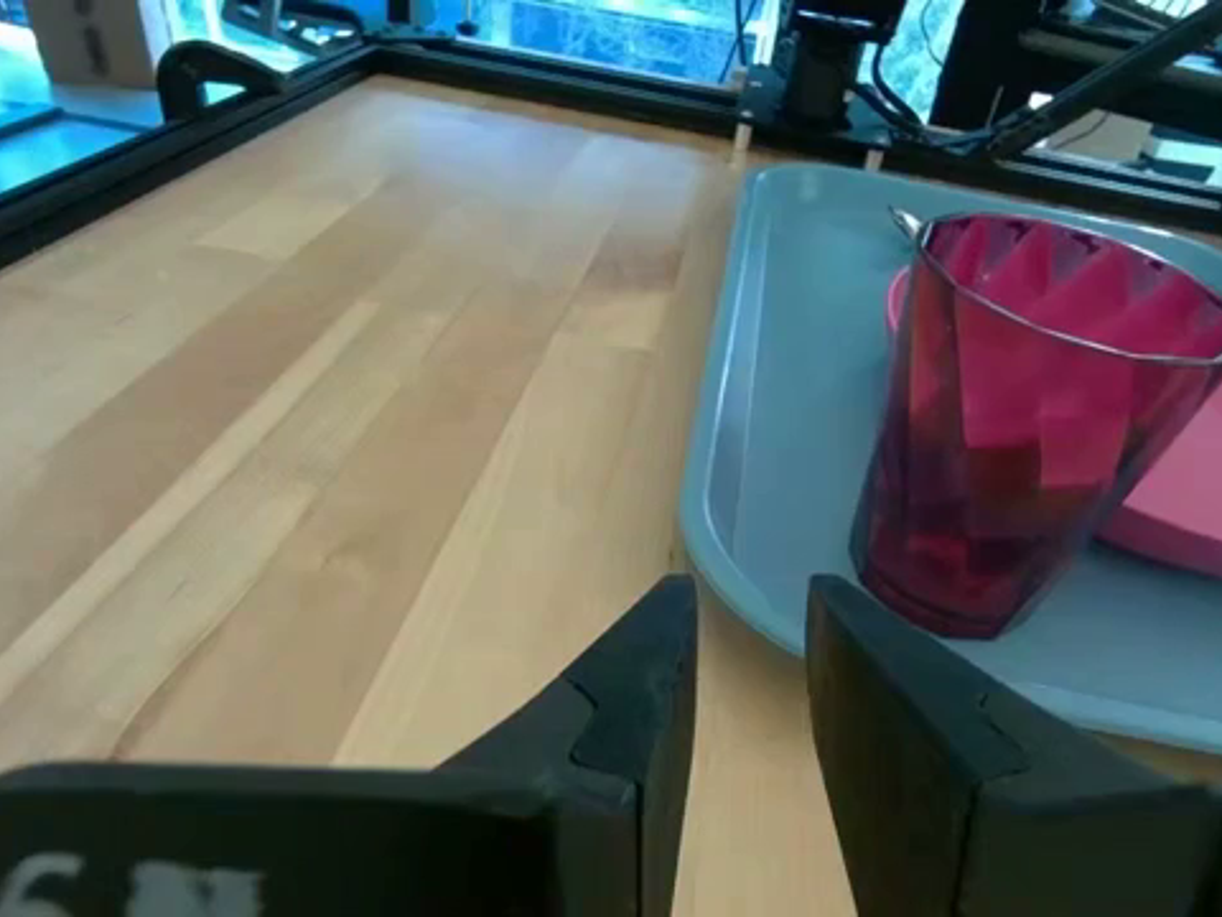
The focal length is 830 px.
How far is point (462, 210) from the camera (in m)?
0.508
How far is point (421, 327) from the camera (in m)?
0.387
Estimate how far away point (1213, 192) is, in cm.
68.6
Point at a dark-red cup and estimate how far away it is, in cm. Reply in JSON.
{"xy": [1067, 345], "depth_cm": 20.2}
